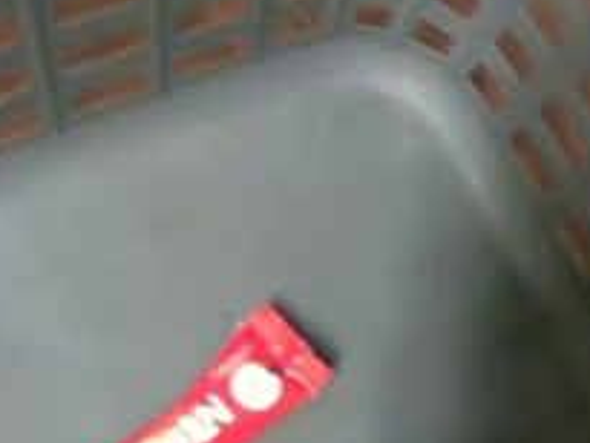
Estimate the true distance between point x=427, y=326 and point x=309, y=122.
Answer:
8.8 cm
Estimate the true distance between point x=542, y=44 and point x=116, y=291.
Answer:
16.5 cm
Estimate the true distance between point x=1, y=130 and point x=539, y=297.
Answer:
19.4 cm
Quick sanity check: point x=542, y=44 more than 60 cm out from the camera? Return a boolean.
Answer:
False
